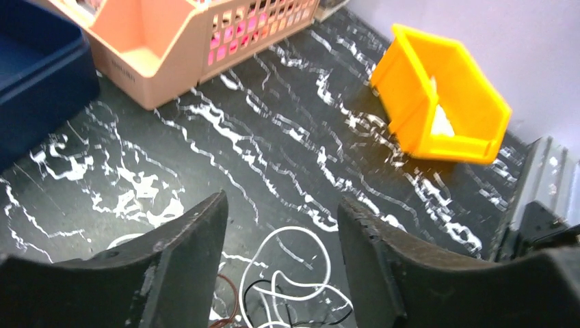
**What's the distance from my viewpoint to the spot at pixel [473, 192]?**
Approx. 14.5 in.

**How far does the camera sit from the spot at pixel [347, 296]?**
Approx. 9.6 in.

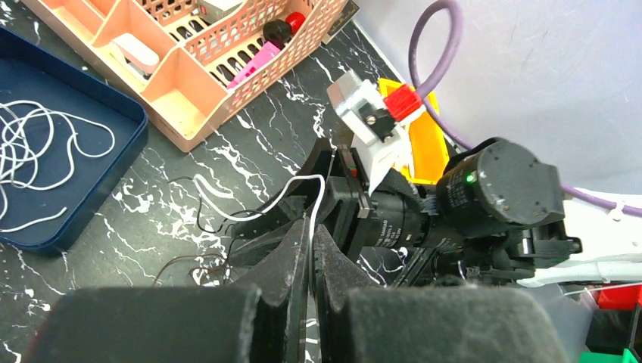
**What's the distance from my viewpoint to the spot at pixel [294, 110]?**
Approx. 21.1 in.

**How far does the camera sit from the spot at pixel [64, 38]?**
Approx. 16.0 in.

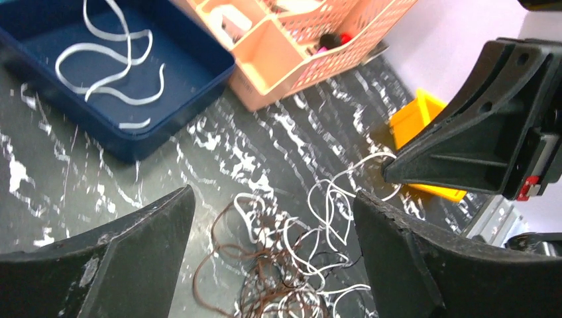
**What's the distance from my viewpoint to the spot at pixel [213, 244]?**
Approx. 12.2 in.

**How far does the camera sit from the spot at pixel [227, 239]?**
Approx. 12.6 in.

